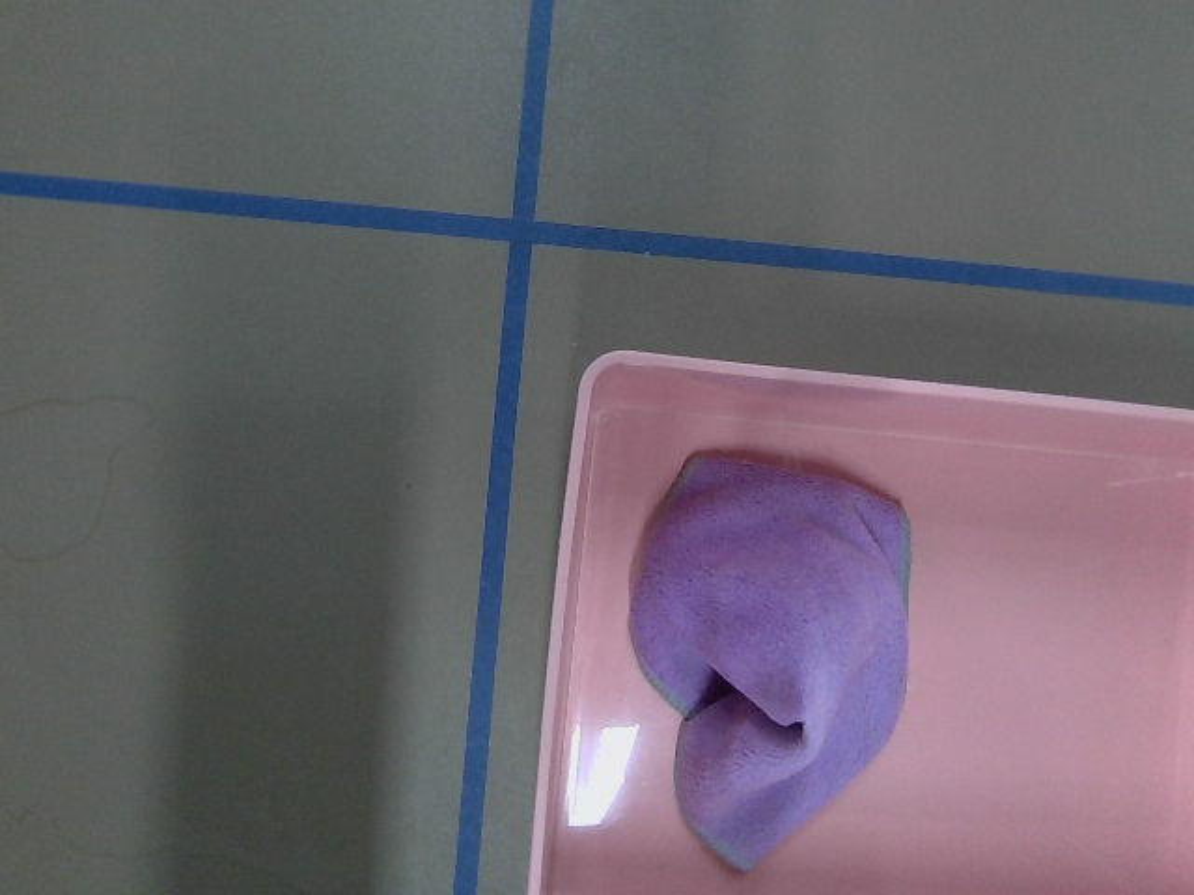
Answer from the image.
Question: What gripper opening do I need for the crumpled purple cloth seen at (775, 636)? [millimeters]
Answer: ~114 millimeters.

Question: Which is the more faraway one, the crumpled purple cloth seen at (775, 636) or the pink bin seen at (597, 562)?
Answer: The pink bin.

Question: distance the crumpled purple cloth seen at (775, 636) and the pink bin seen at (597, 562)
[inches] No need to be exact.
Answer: ~4 inches.

